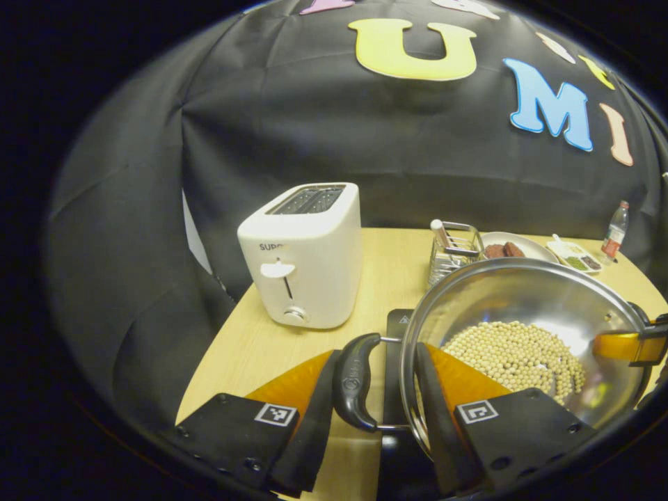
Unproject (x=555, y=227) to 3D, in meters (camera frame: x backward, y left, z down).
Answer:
(-0.440, -0.696, -0.091)

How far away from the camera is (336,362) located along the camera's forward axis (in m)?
0.119

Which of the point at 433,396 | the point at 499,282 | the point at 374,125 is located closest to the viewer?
the point at 433,396

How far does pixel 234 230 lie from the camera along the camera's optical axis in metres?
0.673

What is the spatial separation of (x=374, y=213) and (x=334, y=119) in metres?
0.305

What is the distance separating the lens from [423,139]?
442 millimetres

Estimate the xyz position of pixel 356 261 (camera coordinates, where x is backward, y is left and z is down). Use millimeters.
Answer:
(-370, -37, 21)

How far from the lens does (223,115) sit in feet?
1.531

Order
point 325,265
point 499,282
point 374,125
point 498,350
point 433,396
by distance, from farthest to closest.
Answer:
point 374,125 → point 325,265 → point 499,282 → point 498,350 → point 433,396

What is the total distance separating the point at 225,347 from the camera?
0.968ft

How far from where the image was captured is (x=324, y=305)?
291 mm

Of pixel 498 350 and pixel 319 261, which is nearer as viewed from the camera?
pixel 498 350

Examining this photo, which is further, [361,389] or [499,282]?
[499,282]

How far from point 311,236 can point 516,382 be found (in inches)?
10.60

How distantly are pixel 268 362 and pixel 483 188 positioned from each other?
64.0cm

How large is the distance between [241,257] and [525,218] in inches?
36.53

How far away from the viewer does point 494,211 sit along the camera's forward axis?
49.0cm

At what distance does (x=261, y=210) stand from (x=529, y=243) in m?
0.617

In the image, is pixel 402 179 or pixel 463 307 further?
pixel 402 179

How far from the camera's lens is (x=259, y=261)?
0.866 feet

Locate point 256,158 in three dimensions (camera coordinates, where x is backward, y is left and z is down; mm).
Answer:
(-537, 222, -279)

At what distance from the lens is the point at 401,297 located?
36.2cm

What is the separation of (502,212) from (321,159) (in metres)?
0.523
